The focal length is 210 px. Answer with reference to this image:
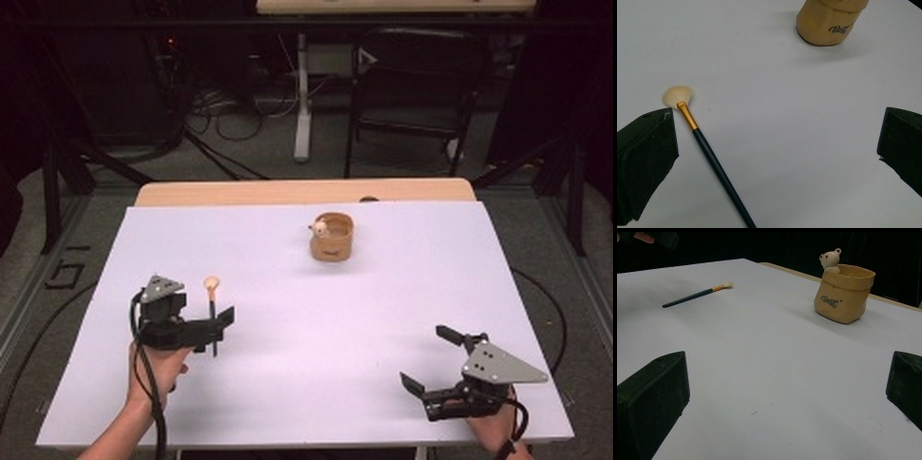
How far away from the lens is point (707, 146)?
18.2 centimetres

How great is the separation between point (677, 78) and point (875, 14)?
41.3 cm

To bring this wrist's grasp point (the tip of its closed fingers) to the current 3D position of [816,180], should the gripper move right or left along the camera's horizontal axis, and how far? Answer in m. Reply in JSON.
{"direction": "right", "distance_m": 0.038}

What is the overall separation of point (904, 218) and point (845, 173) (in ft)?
0.21

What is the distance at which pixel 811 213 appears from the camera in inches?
6.91

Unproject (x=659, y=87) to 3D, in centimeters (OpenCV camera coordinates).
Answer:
(-11.5, -2.7, 21.1)

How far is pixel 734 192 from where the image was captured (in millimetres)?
168

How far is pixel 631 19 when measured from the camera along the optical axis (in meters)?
0.26

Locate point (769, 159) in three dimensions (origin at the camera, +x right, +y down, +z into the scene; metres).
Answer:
(0.000, 0.043, 0.195)

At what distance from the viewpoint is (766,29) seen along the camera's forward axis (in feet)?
1.03

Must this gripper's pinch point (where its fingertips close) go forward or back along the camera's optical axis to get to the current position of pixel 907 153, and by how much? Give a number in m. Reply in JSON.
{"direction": "back", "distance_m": 0.034}

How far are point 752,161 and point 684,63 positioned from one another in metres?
0.14

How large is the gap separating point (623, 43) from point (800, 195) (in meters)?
0.26

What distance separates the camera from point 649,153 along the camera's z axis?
0.07 metres

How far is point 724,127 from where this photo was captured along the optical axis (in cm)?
20.3

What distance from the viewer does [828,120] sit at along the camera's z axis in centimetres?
23.9

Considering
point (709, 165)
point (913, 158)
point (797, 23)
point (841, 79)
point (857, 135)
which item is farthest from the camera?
point (797, 23)

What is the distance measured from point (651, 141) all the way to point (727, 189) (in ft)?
0.38

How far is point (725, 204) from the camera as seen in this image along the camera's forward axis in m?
0.16

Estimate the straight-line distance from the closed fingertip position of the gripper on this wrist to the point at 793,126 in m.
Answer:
0.11

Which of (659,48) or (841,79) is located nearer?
(659,48)

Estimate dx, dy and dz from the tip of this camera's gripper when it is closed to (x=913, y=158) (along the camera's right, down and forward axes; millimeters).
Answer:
(46, 14, -36)

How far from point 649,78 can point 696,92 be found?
52mm

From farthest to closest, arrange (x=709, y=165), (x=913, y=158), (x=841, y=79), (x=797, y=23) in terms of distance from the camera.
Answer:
(x=797, y=23), (x=841, y=79), (x=709, y=165), (x=913, y=158)

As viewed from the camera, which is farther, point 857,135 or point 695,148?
point 857,135

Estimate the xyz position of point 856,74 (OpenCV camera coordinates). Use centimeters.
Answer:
(12.5, -5.7, 30.1)
